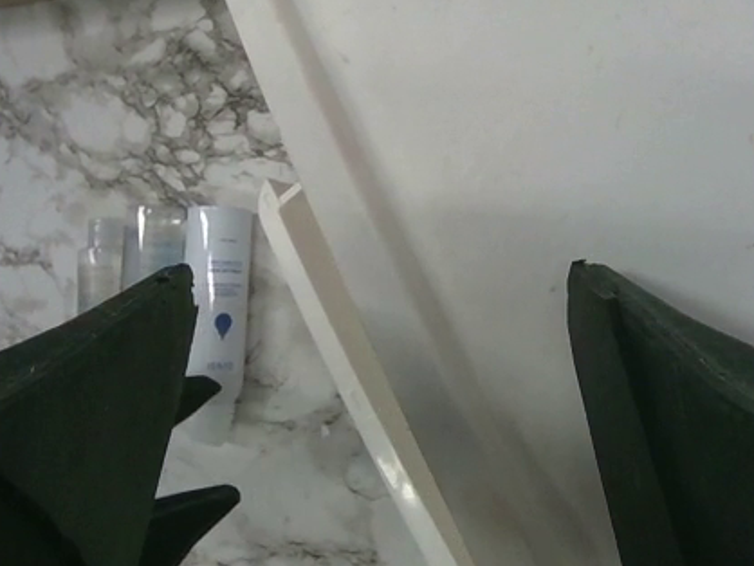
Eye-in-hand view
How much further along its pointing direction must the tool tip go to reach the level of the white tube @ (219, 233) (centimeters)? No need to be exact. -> roughly 20 cm
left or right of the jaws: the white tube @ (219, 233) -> left
